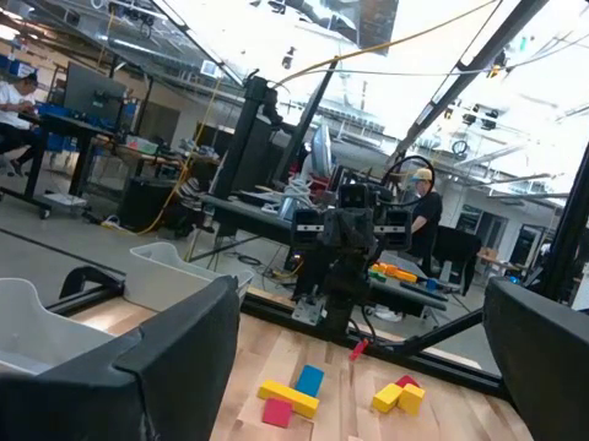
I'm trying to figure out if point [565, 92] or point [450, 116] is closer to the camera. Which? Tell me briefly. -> Point [565, 92], I think.
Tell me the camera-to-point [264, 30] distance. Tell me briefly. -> Maybe 13.3 feet.
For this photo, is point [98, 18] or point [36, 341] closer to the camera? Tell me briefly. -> Point [36, 341] is nearer.
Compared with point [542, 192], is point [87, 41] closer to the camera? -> no
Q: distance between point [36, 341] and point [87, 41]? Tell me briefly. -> It comes to 17.4 feet.
